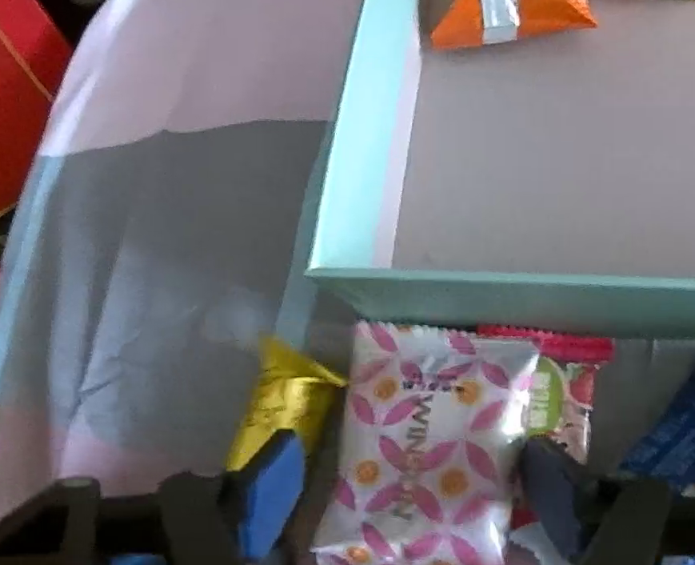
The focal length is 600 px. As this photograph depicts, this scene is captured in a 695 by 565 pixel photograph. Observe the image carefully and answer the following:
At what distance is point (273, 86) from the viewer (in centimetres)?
28.1

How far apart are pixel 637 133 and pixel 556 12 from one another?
0.196 ft

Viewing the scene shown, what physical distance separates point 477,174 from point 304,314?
3.34 inches

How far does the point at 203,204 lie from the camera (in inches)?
10.71

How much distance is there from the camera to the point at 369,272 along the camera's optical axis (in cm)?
15.8

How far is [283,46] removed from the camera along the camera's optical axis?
0.948ft

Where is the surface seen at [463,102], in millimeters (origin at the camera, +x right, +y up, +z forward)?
(46, 73, 230)

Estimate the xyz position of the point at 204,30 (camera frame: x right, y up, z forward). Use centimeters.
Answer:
(-8.7, 14.8, 32.4)

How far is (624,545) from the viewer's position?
0.065m

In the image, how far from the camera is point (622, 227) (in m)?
0.187

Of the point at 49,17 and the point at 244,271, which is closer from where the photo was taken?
the point at 244,271

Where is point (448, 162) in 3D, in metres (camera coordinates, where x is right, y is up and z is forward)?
(0.038, 0.046, 0.224)

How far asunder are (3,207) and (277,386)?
2.386ft

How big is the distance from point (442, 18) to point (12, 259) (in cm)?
28.8

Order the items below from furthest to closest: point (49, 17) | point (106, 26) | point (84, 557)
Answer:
point (49, 17) → point (106, 26) → point (84, 557)

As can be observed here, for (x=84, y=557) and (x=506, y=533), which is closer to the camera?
(x=84, y=557)

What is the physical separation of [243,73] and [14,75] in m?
0.448

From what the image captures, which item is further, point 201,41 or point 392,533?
point 201,41

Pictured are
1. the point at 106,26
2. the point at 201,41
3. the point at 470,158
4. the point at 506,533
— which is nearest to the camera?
the point at 506,533

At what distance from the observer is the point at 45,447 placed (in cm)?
26.9

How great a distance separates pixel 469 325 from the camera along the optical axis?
18.9 centimetres

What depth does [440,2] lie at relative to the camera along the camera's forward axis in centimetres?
25.1

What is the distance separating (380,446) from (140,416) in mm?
130
